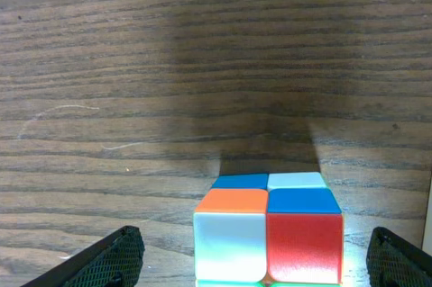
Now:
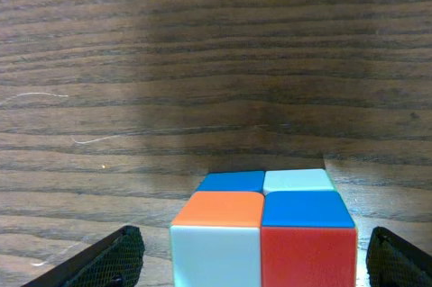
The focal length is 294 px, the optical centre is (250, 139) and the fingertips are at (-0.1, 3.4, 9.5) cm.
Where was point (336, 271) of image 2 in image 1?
[328, 247]
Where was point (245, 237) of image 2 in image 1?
[254, 221]
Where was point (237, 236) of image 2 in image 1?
[247, 220]
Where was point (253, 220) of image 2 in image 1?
[260, 208]
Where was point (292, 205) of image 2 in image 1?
[292, 198]
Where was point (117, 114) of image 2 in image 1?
[141, 124]
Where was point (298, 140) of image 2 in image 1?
[296, 147]
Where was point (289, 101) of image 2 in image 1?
[289, 113]
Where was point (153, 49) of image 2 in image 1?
[174, 69]
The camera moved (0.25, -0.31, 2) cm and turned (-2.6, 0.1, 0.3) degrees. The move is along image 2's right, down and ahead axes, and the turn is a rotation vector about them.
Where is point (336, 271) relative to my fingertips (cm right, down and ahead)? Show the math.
Match in image 1: (328, 247)
Lens distortion: small
Without the rotation = (328, 247) rotated by (2.6, -0.1, -0.3) degrees = (327, 232)
Parallax in y = 232 - 271 = -39 px
Pixels from centre = 232 - 139 = 93 px
Depth = (focal length * move down - pixels from centre * move ahead) / parallax = (294 * (-0.31) - 93 * 2) / (-39) = (-91.14 - 186) / (-39) = -277.14 / (-39) = 7.1 cm
Right of the camera = (x - centre x) * depth / focal length = (336 - 250) * 7.1 / 294 = 2.1 cm
Down from the camera = (y - centre y) * depth / focal length = (271 - 139) * 7.1 / 294 = 3.2 cm
Offset = (right, down, depth) - fingertips = (2.1, 3.2, 7.1) - (-0.1, 3.4, 9.5) = (2.2, -0.2, -2.4) cm
Between the fingers? maybe
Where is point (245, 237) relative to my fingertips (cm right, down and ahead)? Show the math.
Match in image 1: (254, 221)
Lens distortion: small
Without the rotation = (254, 221) rotated by (2.6, -0.1, -0.3) degrees = (254, 207)
Parallax in y = 207 - 237 = -30 px
Pixels from centre = 207 - 139 = 68 px
Depth = (focal length * move down - pixels from centre * move ahead) / parallax = (294 * (-0.31) - 68 * 2) / (-30) = (-91.14 - 136) / (-30) = -227.14 / (-30) = 7.6 cm
Right of the camera = (x - centre x) * depth / focal length = (245 - 250) * 7.6 / 294 = -0.1 cm
Down from the camera = (y - centre y) * depth / focal length = (237 - 139) * 7.6 / 294 = 2.5 cm
Offset = (right, down, depth) - fingertips = (-0.1, 2.5, 7.6) - (-0.1, 3.4, 9.5) = (0.0, -0.9, -1.9) cm
Between the fingers? maybe
